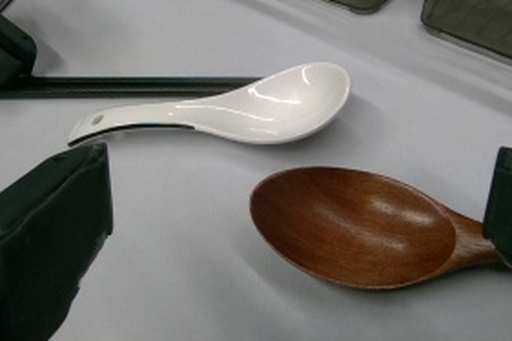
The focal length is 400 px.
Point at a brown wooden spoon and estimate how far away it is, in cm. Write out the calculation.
Pixel: (354, 225)
Edge pixels: (363, 288), (385, 177)
Apparent span = sqrt((385 - 363)^2 + (288 - 177)^2) = 113 px
Real span ≈ 3.7 cm
Depth = focal length * real span / apparent span = 400 * 3.7 / 113 = 13.1 cm
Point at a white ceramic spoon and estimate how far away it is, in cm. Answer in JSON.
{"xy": [235, 103], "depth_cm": 17.6}
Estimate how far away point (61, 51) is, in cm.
25.0
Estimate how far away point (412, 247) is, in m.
0.122
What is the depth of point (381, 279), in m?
0.118
